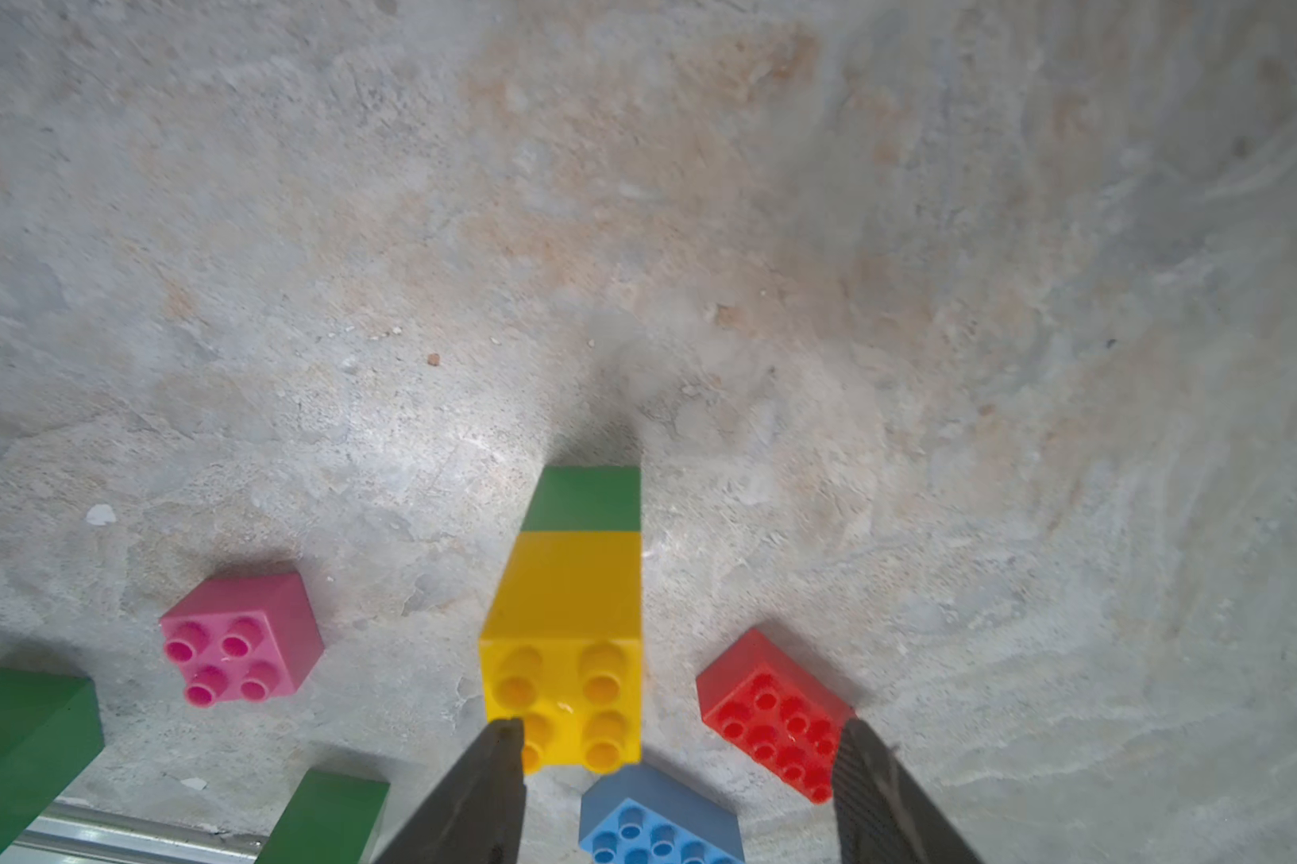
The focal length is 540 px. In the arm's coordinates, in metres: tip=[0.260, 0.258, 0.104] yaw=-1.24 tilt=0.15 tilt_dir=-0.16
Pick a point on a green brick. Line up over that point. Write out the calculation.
Green brick: pixel (312, 854)
Where the gripper would land: (659, 500)
Offset right in the image ≈ -0.123 m
Offset up in the image ≈ -0.114 m
Image right, in the arm's axes = (cos(yaw), sin(yaw)) = (cos(-1.24), sin(-1.24)) = (0.325, -0.946)
Image up, in the arm's axes = (-sin(yaw), cos(yaw)) = (0.946, 0.325)
Move = offset right · image right + offset up · image up = -0.123 · (0.325, -0.946) + (-0.114) · (0.946, 0.325) = (-0.148, 0.079) m
Target = tip + move = (0.260, 0.258) + (-0.148, 0.079) = (0.112, 0.337) m
Length of the move = √((-0.148)² + 0.079²) = 0.168 m
Lined up to begin with (within 0.02 m)? 0.168 ≥ 0.02, so no
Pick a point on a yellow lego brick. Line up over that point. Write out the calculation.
Yellow lego brick: pixel (561, 642)
Where the gripper would land: (659, 500)
Offset right in the image ≈ -0.022 m
Offset up in the image ≈ 0.010 m, ignoring height (the point only appears below the landing spot because of the viewpoint)
Image right, in the arm's axes = (cos(yaw), sin(yaw)) = (cos(-1.24), sin(-1.24)) = (0.325, -0.946)
Image up, in the arm's axes = (-sin(yaw), cos(yaw)) = (0.946, 0.325)
Move = offset right · image right + offset up · image up = -0.022 · (0.325, -0.946) + 0.010 · (0.946, 0.325) = (0.002, 0.024) m
Target = tip + move = (0.260, 0.258) + (0.002, 0.024) = (0.262, 0.282) m
Length of the move = √(0.002² + 0.024²) = 0.024 m
Lined up to begin with (within 0.02 m)? 0.024 ≥ 0.02, so no
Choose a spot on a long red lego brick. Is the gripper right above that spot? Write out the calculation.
Long red lego brick: pixel (768, 704)
Where the gripper would land: (659, 500)
Offset right in the image ≈ 0.038 m
Offset up in the image ≈ -0.067 m
Image right, in the arm's axes = (cos(yaw), sin(yaw)) = (cos(-1.24), sin(-1.24)) = (0.325, -0.946)
Image up, in the arm's axes = (-sin(yaw), cos(yaw)) = (0.946, 0.325)
Move = offset right · image right + offset up · image up = 0.038 · (0.325, -0.946) + (-0.067) · (0.946, 0.325) = (-0.051, -0.058) m
Target = tip + move = (0.260, 0.258) + (-0.051, -0.058) = (0.209, 0.200) m
Length of the move = √((-0.051)² + (-0.058)²) = 0.077 m
Lined up (within 0.02 m)? 0.077 ≥ 0.02, so no
